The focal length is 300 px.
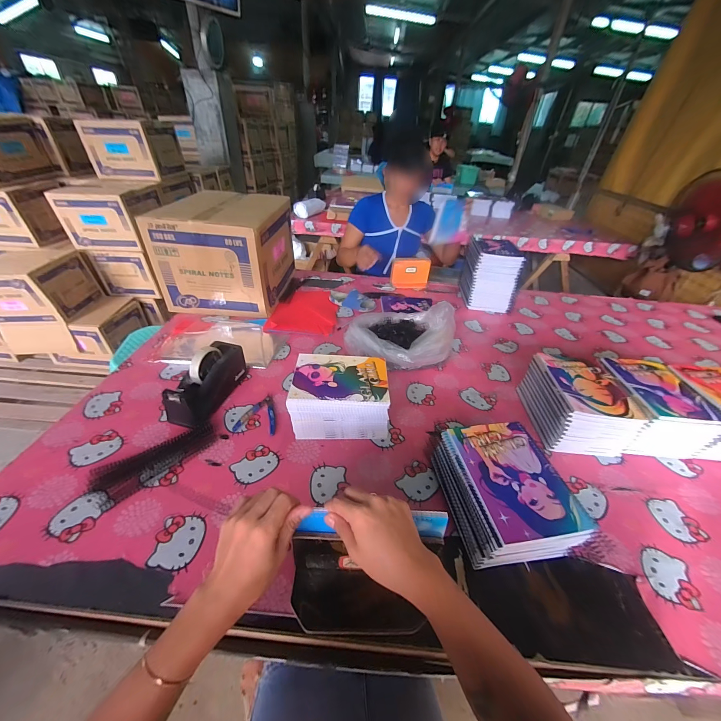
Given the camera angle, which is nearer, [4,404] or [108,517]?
[108,517]

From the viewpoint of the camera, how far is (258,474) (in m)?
0.586

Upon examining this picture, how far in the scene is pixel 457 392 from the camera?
80.6cm

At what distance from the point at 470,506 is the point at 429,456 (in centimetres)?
15.3

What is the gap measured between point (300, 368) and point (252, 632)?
43.3cm

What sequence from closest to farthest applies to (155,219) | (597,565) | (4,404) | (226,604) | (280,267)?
1. (226,604)
2. (597,565)
3. (155,219)
4. (280,267)
5. (4,404)

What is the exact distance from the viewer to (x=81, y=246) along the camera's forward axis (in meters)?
1.913

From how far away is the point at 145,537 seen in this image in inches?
19.03

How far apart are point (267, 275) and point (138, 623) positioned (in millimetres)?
880

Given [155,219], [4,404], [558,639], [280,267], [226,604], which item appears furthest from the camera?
[4,404]

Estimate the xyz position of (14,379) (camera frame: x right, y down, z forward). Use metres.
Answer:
(-2.207, 0.121, 1.943)

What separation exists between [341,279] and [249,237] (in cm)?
51.8

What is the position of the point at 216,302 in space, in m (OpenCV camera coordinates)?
(-0.480, -0.193, 1.011)

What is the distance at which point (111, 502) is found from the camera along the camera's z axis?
20.71 inches

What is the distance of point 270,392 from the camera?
2.473 feet

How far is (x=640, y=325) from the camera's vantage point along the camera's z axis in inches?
48.61

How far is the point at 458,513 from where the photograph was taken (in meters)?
0.524

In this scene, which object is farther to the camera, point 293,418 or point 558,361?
point 558,361

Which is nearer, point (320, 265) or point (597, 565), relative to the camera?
point (597, 565)

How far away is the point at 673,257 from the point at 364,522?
2.644m

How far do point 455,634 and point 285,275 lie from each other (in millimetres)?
1159

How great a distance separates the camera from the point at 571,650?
0.415 meters

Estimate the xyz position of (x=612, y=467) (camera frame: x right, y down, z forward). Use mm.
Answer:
(544, 232, 657)
